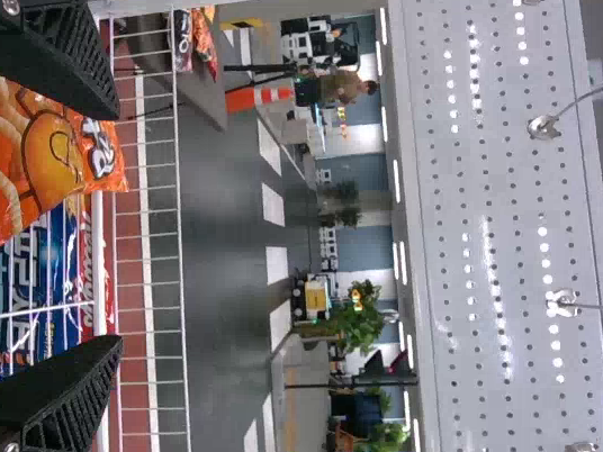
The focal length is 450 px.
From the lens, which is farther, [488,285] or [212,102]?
[212,102]

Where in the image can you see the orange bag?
[15,155]

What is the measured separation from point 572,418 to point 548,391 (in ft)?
0.108

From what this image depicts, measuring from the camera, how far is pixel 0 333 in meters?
0.427

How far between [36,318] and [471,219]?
1.526 ft

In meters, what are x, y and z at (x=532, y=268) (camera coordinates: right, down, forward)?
(0.232, 0.042, 0.445)

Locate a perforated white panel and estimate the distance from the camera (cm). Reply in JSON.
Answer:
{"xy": [504, 241], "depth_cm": 44.9}

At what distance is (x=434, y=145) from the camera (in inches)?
18.07

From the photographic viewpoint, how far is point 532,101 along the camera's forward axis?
0.454 meters

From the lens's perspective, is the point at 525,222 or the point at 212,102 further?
the point at 212,102

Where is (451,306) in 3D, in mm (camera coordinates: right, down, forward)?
(152, 82, 450)

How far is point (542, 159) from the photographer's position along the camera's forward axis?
1.475 feet

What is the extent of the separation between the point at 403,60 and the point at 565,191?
0.213 metres

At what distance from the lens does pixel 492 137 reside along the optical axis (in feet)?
1.491

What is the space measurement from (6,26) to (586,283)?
1.631 ft

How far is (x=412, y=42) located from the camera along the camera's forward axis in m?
0.469

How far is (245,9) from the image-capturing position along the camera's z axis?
232.7 centimetres

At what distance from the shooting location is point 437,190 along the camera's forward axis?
1.500 ft
